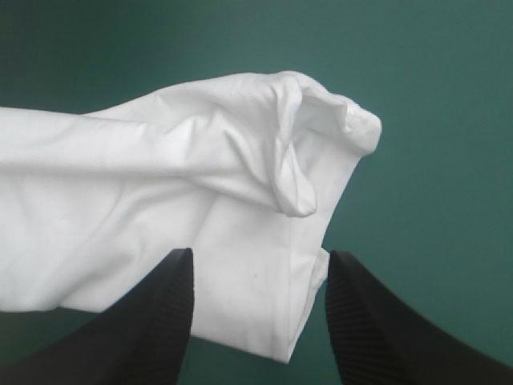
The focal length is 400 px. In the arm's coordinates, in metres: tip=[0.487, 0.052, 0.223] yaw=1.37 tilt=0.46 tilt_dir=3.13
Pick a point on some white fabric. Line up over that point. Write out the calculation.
White fabric: pixel (230, 168)
Where the gripper would land: (274, 242)
Error right in the image ≈ -0.023 m
Error up in the image ≈ 0.043 m
Image right, in the arm's axes = (cos(yaw), sin(yaw)) = (cos(1.37), sin(1.37)) = (0.199, 0.980)
Image up, in the arm's axes = (-sin(yaw), cos(yaw)) = (-0.980, 0.199)
Move = error right · image right + error up · image up = -0.023 · (0.199, 0.980) + 0.043 · (-0.980, 0.199) = (-0.047, -0.014) m
Target = tip + move = (0.487, 0.052) + (-0.047, -0.014) = (0.440, 0.038) m
Distance to move = √((-0.047)² + (-0.014)²) = 0.049 m
Lined up to begin with (within 0.02 m)? 0.049 ≥ 0.02, so no
